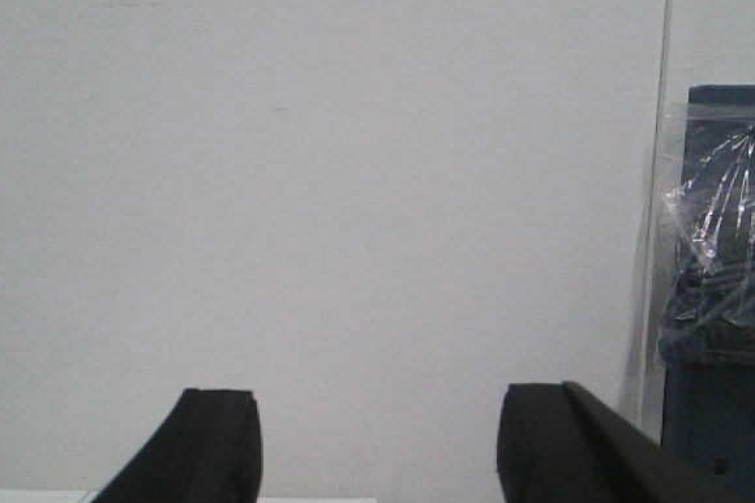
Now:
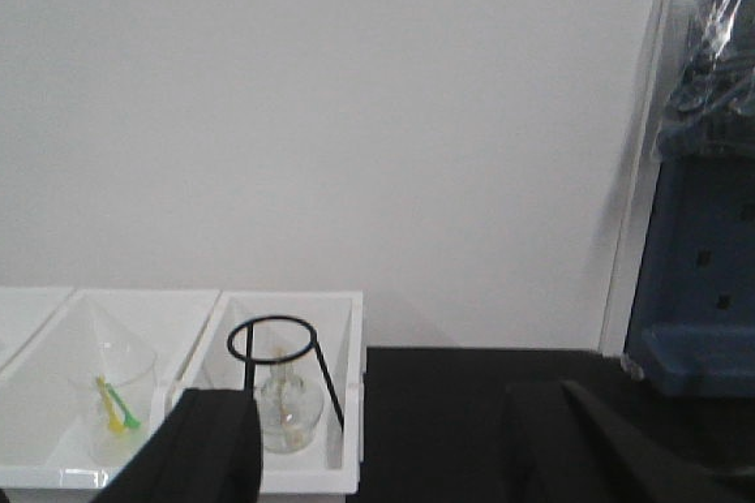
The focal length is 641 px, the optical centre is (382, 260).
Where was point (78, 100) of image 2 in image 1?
[111, 308]
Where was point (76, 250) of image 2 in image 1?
[89, 453]
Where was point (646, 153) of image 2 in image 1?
[649, 358]
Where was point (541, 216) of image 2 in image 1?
hidden
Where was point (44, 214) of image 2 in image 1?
[64, 416]
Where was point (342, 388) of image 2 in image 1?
out of view
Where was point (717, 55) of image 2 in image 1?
[705, 269]
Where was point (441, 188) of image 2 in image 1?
[452, 390]
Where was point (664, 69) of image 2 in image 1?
[657, 280]
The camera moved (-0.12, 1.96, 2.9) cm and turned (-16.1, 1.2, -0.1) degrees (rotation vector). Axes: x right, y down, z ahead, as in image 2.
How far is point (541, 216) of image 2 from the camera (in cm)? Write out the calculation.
Same point in image 1: hidden, so can't triangulate
Estimated depth ≈ 72.5 cm
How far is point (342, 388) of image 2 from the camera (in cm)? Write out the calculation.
Same point in image 1: out of view, so can't triangulate
Estimated depth ≈ 64.4 cm
